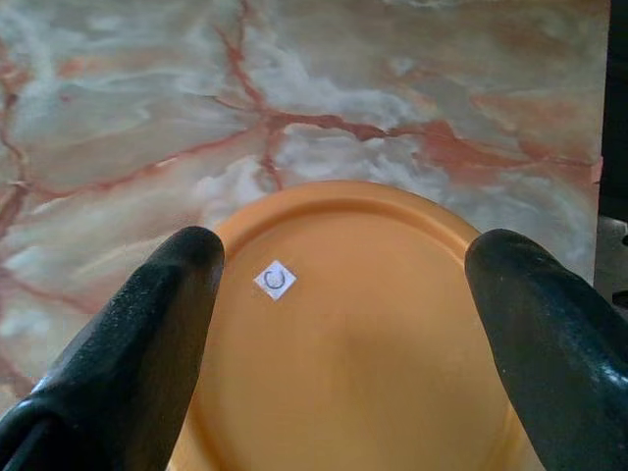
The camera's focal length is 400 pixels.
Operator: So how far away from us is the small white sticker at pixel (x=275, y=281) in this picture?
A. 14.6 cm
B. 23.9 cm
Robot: A. 14.6 cm
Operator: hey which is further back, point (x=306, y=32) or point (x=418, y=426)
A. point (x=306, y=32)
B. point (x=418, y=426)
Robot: A. point (x=306, y=32)
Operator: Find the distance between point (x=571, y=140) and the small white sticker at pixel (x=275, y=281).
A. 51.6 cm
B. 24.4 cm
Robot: B. 24.4 cm
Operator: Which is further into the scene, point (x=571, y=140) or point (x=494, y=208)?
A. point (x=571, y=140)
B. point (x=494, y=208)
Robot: A. point (x=571, y=140)
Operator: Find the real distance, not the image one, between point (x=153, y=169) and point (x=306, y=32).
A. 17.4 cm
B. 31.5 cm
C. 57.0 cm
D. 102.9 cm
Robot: A. 17.4 cm
